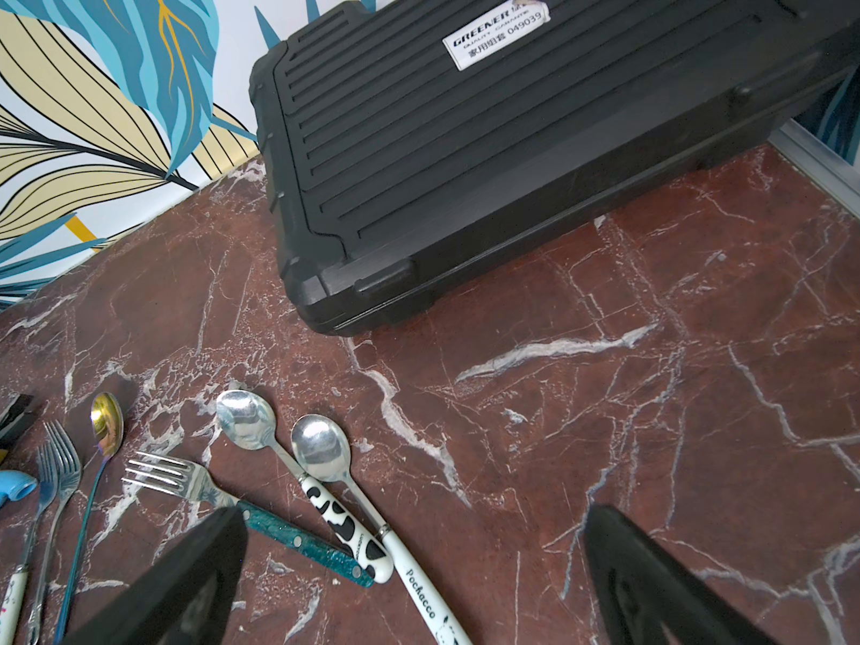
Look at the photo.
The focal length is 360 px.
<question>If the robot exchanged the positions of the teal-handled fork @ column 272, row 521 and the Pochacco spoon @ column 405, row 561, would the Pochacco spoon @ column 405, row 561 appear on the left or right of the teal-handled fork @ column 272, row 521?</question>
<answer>left</answer>
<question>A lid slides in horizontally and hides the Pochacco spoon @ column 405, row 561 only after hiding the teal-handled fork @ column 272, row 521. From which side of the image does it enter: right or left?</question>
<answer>left</answer>
